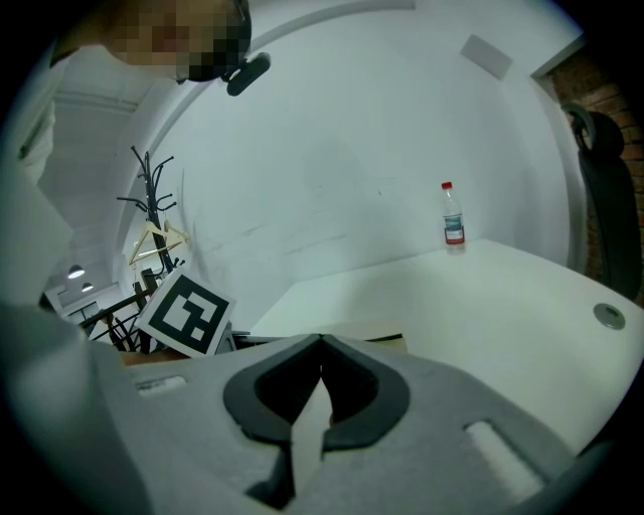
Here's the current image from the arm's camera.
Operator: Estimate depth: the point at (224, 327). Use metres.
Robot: About 0.110 meters.
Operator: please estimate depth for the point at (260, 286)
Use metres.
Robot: About 0.751 meters.
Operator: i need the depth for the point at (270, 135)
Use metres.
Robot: About 0.553 meters.
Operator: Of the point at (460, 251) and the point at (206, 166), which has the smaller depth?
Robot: The point at (460, 251).
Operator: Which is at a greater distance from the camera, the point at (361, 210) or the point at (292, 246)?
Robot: The point at (292, 246).
